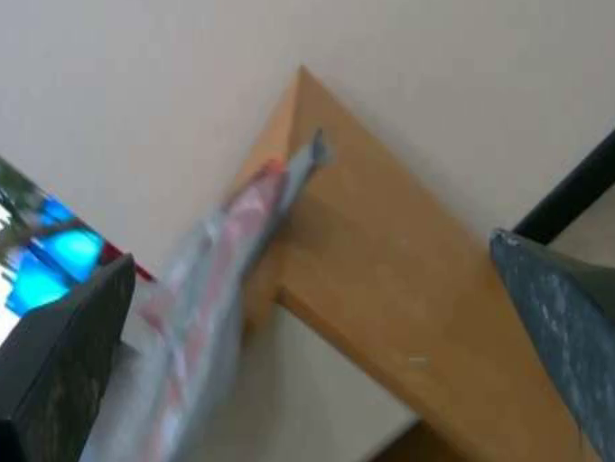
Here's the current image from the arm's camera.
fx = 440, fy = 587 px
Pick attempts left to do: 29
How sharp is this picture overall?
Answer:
Rather blurry
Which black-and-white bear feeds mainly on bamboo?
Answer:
The giant panda
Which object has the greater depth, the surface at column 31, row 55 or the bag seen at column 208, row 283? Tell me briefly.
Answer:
The farther one is the surface at column 31, row 55.
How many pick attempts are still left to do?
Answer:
There are 29 pick attempts left to do.
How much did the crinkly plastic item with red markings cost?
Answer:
I can't tell its price from a photo.
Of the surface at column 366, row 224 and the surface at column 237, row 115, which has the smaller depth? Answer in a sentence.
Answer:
It looks like the surface at column 366, row 224 is nearer.
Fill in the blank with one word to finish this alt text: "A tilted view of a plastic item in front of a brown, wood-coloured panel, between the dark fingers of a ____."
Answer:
Gripper
